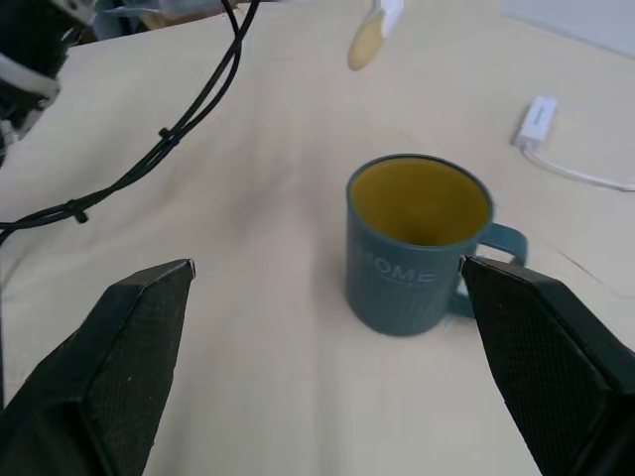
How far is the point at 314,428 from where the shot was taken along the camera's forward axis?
22.3cm

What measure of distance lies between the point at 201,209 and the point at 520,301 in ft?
1.023

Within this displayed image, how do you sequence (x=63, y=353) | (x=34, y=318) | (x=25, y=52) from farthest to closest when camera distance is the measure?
(x=34, y=318)
(x=25, y=52)
(x=63, y=353)

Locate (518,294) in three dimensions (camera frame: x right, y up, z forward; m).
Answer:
(0.041, -0.011, 0.077)

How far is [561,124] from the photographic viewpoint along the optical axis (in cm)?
41.4

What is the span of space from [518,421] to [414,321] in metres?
0.169

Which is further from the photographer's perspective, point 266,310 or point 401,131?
point 401,131

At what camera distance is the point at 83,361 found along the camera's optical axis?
59 millimetres

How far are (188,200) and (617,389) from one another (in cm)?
34.7

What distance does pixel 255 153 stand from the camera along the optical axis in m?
0.405

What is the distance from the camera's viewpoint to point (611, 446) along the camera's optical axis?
0.058 metres

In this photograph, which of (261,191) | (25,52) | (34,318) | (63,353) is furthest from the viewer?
(261,191)

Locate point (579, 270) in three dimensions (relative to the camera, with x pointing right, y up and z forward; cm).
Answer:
(19.7, -2.4, 28.6)

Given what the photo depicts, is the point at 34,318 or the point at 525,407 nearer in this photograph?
the point at 525,407

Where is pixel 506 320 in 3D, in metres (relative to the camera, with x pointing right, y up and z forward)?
(0.041, -0.017, 0.081)

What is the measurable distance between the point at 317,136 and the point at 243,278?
19.6 centimetres

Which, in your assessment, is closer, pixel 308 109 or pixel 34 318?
pixel 34 318

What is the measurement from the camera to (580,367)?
0.060 metres

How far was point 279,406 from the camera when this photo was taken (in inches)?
9.16

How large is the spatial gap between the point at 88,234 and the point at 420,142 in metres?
0.330

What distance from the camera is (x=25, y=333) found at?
27.6 cm

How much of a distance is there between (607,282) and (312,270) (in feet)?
0.700

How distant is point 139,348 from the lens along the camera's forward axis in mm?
70
